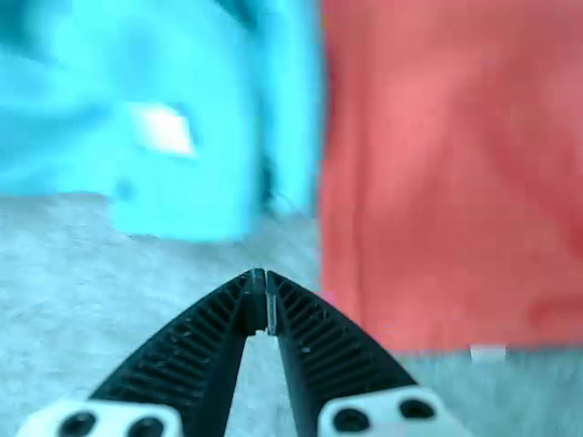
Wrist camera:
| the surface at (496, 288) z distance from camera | 18.7 cm |
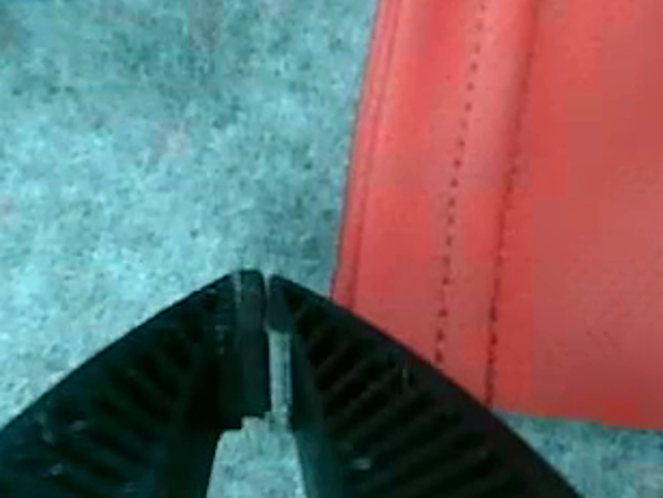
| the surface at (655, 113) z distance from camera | 12.4 cm |
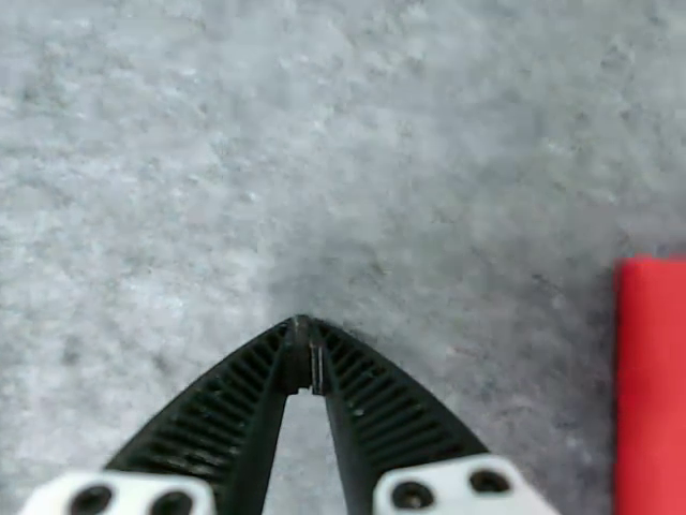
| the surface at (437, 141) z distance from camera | 11.2 cm |
